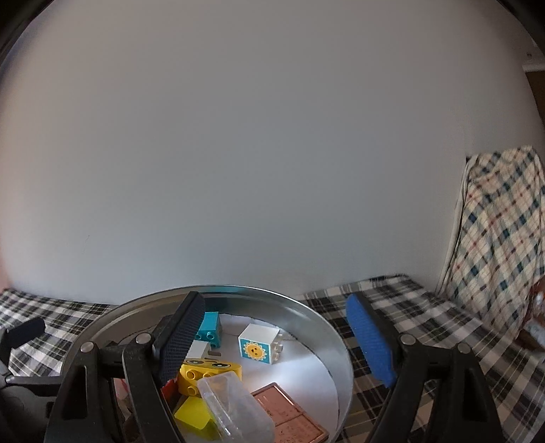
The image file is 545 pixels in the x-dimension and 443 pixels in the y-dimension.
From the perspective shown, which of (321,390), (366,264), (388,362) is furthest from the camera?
(366,264)

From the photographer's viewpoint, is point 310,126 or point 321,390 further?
point 310,126

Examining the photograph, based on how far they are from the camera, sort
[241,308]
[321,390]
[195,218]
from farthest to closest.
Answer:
[195,218]
[241,308]
[321,390]

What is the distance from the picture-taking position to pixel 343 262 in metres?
0.38

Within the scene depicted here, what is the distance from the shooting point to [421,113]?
34.9cm

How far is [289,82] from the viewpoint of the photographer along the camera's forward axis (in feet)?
0.98

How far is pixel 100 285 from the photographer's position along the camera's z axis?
11.57 inches

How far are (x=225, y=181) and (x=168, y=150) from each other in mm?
107

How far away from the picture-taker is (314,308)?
1.059 feet

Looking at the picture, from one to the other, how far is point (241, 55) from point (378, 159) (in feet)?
0.99

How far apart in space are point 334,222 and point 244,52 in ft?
1.09

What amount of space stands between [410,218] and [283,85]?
14.08 inches

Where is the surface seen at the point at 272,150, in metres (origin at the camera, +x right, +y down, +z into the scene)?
(-0.001, -0.109, 0.321)

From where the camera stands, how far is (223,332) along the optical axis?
0.24m

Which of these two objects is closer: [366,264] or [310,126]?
[310,126]

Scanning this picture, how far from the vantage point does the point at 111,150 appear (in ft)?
0.88

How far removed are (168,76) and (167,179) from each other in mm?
179

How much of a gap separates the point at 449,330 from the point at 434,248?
0.906ft

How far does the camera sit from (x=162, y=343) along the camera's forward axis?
64 millimetres

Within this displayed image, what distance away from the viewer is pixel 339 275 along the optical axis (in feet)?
1.26

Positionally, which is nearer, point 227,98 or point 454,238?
point 227,98

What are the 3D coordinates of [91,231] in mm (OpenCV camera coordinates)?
(-314, 11, 276)

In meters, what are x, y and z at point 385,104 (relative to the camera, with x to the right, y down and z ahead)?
(0.216, -0.230, 0.333)
